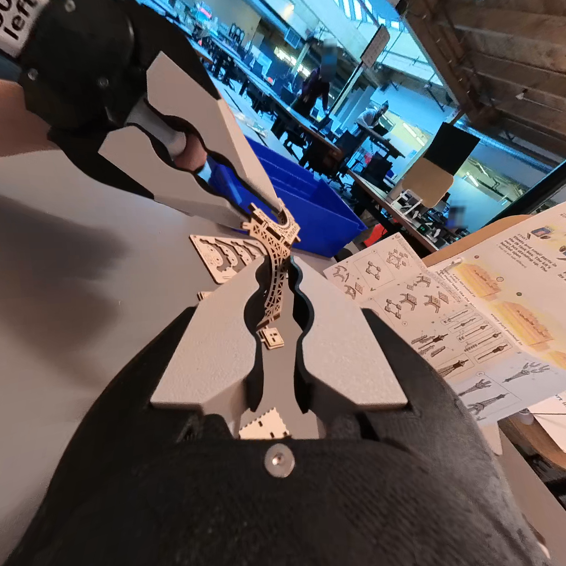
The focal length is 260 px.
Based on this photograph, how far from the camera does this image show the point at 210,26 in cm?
488.6

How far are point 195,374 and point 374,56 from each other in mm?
3892

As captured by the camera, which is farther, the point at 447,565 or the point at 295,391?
the point at 295,391

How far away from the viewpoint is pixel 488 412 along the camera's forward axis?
288 mm

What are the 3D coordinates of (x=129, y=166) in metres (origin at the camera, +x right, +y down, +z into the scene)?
(-0.087, -0.066, 0.143)

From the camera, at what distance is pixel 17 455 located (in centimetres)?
13.7

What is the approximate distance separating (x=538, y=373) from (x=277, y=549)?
0.388 m

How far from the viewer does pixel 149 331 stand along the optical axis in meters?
0.228

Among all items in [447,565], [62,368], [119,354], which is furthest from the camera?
[119,354]

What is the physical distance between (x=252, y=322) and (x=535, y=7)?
19.715ft

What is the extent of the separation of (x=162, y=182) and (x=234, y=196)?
0.282 meters

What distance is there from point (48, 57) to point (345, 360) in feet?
0.695

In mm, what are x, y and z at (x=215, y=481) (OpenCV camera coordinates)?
(-12, 36, 47)

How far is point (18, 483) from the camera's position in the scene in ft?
0.430

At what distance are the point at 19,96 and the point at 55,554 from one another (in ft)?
0.848

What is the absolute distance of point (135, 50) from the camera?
0.135 metres

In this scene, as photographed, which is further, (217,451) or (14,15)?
(14,15)

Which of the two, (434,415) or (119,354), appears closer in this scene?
(434,415)

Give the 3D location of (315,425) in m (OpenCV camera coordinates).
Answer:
(0.032, 0.142, 0.260)

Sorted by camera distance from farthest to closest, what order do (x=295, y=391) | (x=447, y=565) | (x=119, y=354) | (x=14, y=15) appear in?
(x=295, y=391) > (x=119, y=354) > (x=14, y=15) > (x=447, y=565)

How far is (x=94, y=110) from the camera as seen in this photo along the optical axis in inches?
5.41

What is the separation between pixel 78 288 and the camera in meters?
0.217

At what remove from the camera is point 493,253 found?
1.444ft
